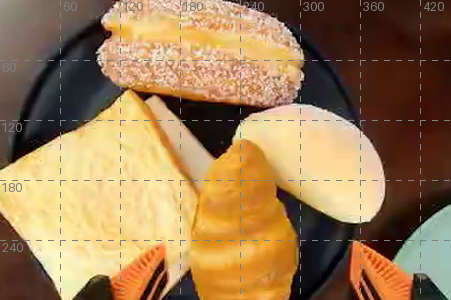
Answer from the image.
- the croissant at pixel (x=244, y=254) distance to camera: 18.1 cm
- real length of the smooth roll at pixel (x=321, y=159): 10.8 cm
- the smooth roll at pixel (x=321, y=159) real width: 5.9 cm
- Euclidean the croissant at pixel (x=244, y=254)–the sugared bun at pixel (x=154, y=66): 12.5 cm
